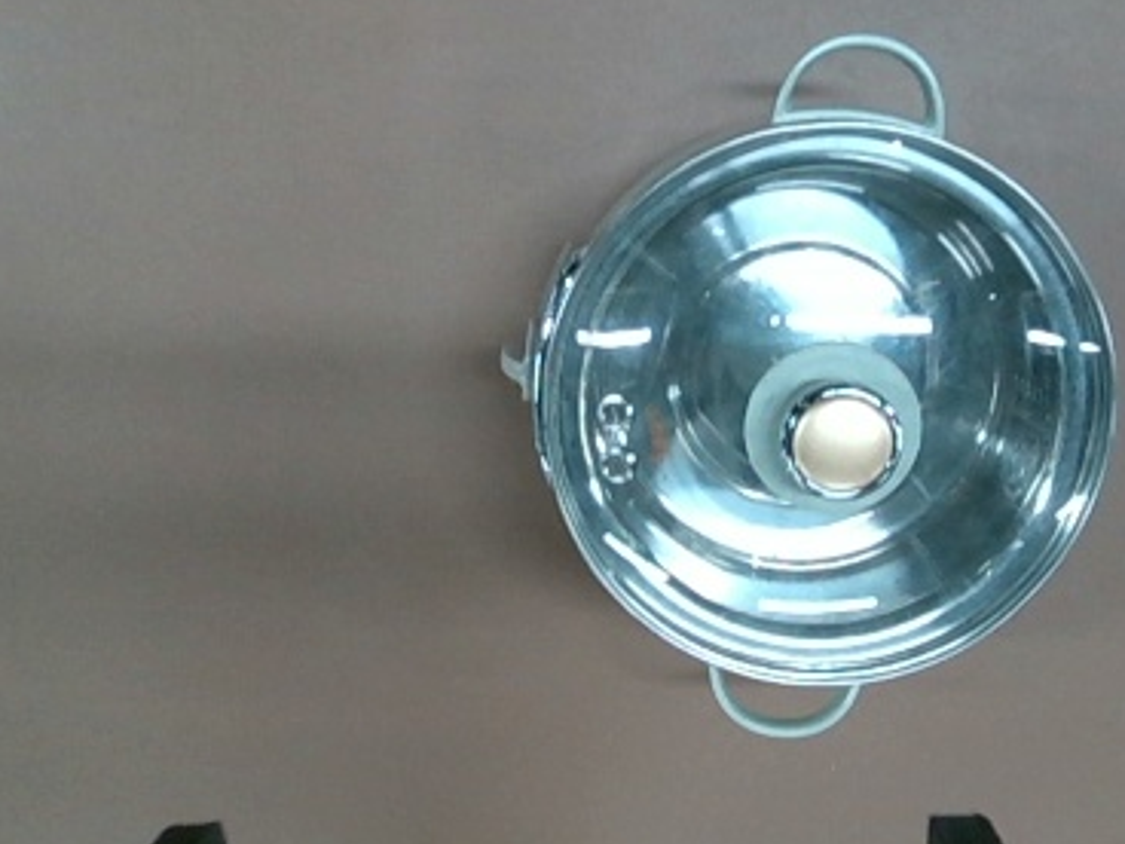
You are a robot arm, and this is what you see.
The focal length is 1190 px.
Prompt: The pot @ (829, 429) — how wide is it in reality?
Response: It's about 244 mm across.

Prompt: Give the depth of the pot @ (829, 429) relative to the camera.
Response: Looks like 449 mm.

